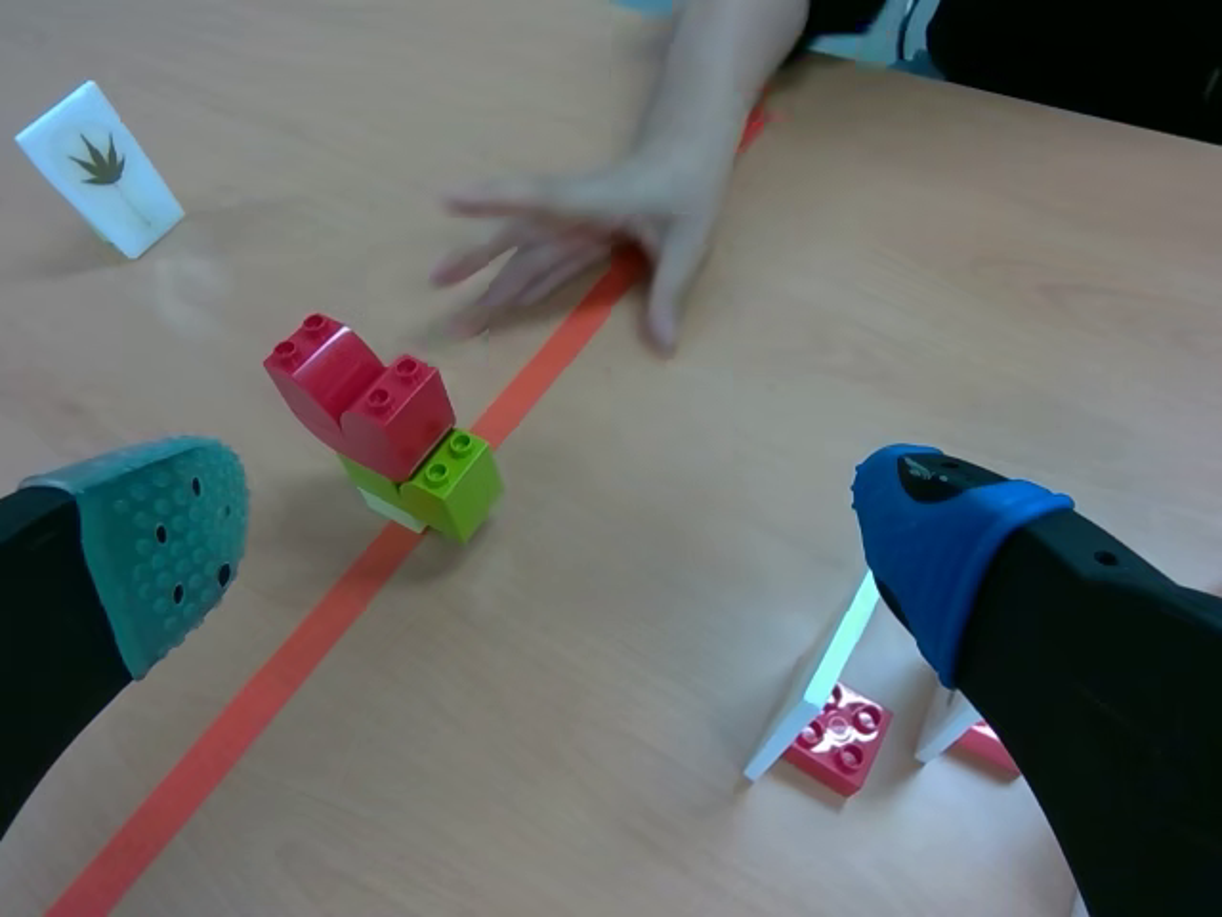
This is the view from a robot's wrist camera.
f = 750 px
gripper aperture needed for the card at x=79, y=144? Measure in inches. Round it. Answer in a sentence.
A grasp on the card at x=79, y=144 requires a jaw opening of about 2 in.

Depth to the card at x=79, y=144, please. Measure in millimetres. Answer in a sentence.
Along the camera's viewing axis, the card at x=79, y=144 is 420 mm out.

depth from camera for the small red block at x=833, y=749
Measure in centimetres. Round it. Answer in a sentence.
The z-distance from the camera to the small red block at x=833, y=749 is 28 cm.

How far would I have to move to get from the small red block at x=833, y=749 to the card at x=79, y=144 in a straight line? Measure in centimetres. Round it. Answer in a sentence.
Measured point to point, the small red block at x=833, y=749 and the card at x=79, y=144 are 50 cm apart.

